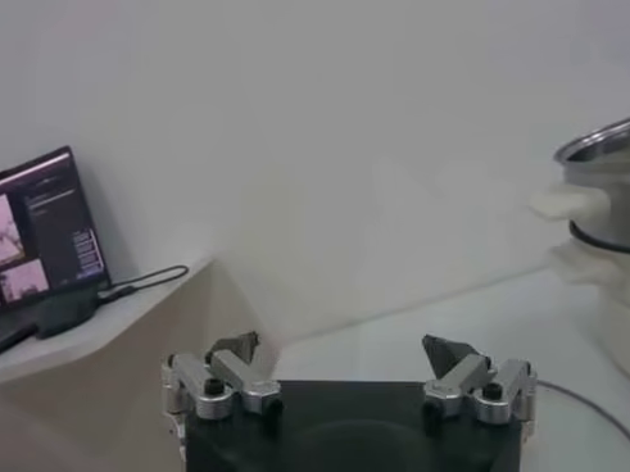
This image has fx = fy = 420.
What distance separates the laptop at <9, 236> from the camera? Estimated at 80.3 cm.
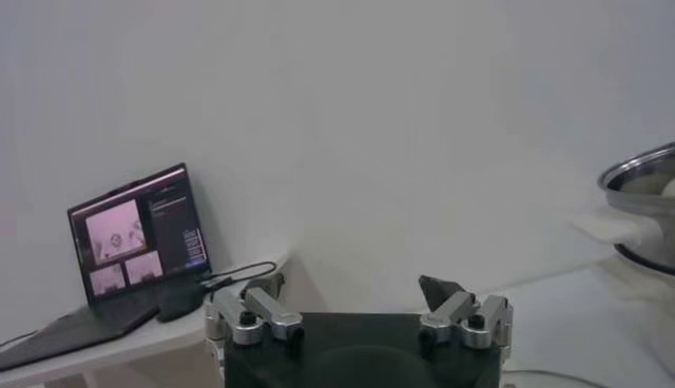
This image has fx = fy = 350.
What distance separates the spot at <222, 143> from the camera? Estimated at 79.3 cm.
